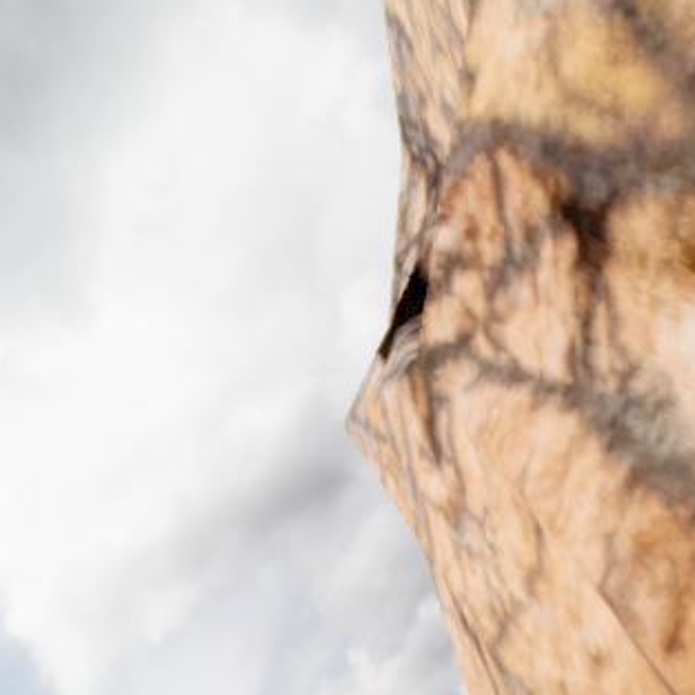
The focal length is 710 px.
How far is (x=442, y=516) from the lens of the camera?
15.0 feet

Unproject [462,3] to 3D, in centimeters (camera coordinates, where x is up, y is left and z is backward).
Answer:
(152, -50, -334)

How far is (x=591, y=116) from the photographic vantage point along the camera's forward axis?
2.71 metres

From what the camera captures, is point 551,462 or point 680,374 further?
point 551,462

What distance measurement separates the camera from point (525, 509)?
3.38 metres

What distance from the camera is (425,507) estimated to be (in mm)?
4899

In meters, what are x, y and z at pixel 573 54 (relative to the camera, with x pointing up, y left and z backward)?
(1.04, -0.79, -2.72)

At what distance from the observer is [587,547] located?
281 centimetres

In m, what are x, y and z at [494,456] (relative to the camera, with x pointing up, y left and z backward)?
(-0.53, -0.68, -3.45)

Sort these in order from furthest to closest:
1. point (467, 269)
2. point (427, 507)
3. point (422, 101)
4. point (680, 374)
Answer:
point (422, 101) > point (427, 507) > point (467, 269) > point (680, 374)

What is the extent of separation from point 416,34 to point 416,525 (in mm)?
3941

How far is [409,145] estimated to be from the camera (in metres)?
8.06

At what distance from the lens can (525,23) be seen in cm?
291

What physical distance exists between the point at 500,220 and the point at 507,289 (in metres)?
0.31

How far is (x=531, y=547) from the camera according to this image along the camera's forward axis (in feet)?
11.2

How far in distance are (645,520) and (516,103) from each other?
1692 mm

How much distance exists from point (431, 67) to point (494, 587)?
151 inches

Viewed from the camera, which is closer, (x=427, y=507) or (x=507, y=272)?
(x=507, y=272)

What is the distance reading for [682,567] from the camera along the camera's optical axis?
7.99 feet

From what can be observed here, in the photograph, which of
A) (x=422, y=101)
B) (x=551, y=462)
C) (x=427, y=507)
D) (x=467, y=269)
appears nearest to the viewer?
(x=551, y=462)

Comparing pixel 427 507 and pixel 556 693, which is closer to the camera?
pixel 556 693

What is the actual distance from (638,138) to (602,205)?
0.27 meters

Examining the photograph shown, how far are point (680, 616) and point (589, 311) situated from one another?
1.14 metres
